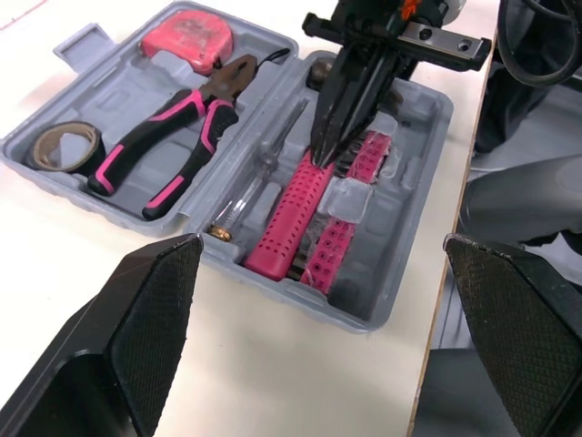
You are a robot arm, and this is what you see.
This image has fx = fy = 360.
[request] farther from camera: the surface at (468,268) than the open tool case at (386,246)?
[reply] no
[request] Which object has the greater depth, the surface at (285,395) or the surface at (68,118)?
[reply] Farther: the surface at (68,118)
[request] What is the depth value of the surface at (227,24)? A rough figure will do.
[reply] Roughly 12 in from the viewpoint.
